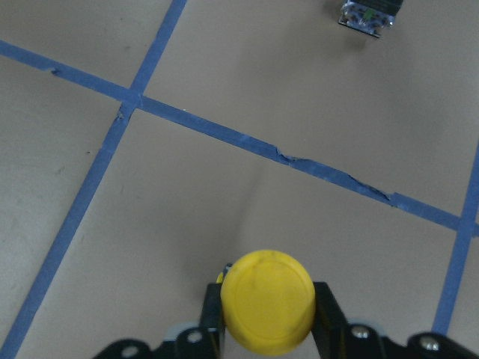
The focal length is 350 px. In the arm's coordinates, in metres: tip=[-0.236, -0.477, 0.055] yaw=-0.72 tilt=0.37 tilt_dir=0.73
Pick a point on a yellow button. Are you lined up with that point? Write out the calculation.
Yellow button: pixel (266, 288)
Where the gripper would land: (266, 304)
Offset right in the image ~ -0.002 m
Offset up in the image ~ 0.008 m
Image right, in the arm's axes = (cos(yaw), sin(yaw)) = (cos(-0.72), sin(-0.72)) = (0.752, -0.659)
Image up, in the arm's axes = (-sin(yaw), cos(yaw)) = (0.659, 0.752)
Move = offset right * image right + offset up * image up = -0.002 * (0.752, -0.659) + 0.008 * (0.659, 0.752) = (0.004, 0.007) m
Goal = tip + move = (-0.236, -0.477) + (0.004, 0.007) = (-0.232, -0.470) m
Length of the move = sqrt(0.004**2 + 0.007**2) = 0.008 m
Lined up (within 0.02 m)? 0.008 < 0.02, so yes
